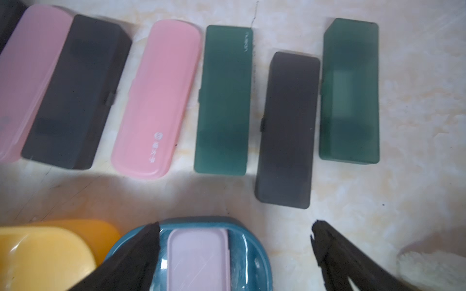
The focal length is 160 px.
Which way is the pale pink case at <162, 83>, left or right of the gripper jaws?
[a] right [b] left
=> [b] left
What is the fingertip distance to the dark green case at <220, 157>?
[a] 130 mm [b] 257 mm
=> [a] 130 mm
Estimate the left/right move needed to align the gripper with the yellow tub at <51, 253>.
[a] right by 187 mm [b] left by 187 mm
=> [b] left by 187 mm
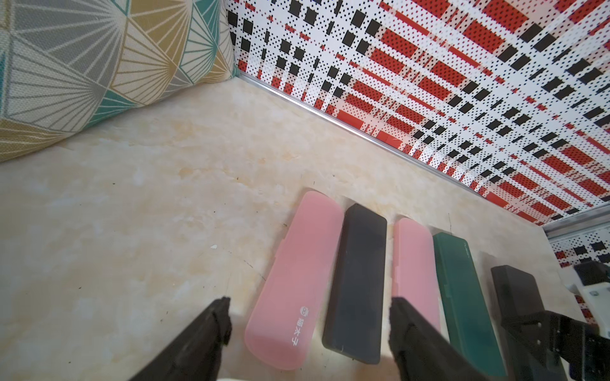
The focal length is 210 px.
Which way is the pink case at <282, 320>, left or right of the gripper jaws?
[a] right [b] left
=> [b] left
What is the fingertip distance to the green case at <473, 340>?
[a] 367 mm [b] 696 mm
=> [a] 367 mm
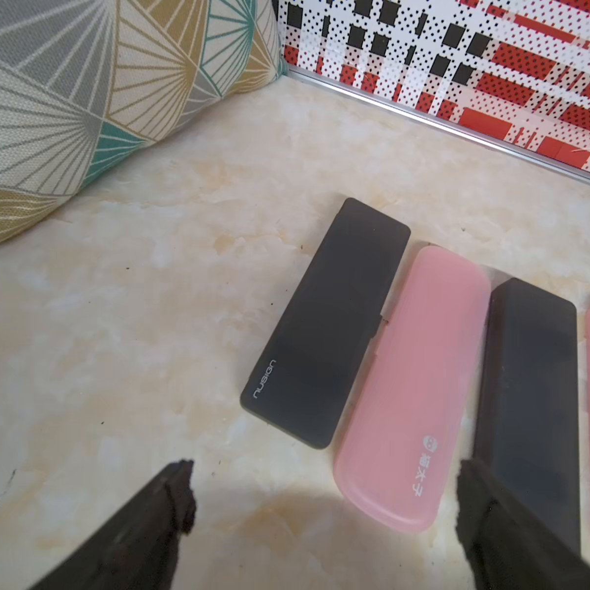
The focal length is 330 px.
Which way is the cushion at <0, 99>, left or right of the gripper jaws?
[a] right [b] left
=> [b] left
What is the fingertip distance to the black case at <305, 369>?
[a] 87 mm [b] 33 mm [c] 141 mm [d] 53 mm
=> [c] 141 mm
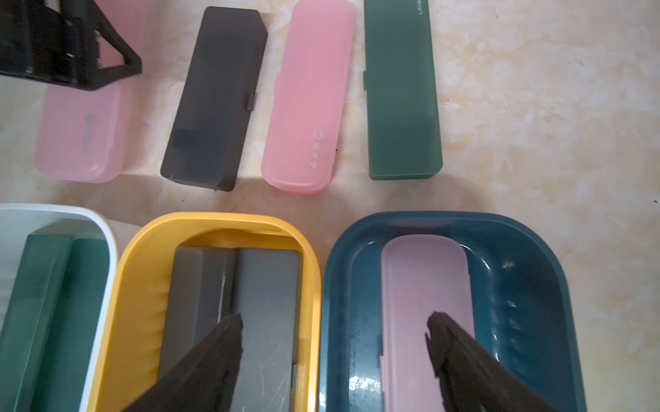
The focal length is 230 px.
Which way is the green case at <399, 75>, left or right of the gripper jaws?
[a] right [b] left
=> [a] right
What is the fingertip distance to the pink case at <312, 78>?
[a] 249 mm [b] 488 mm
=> [a] 249 mm
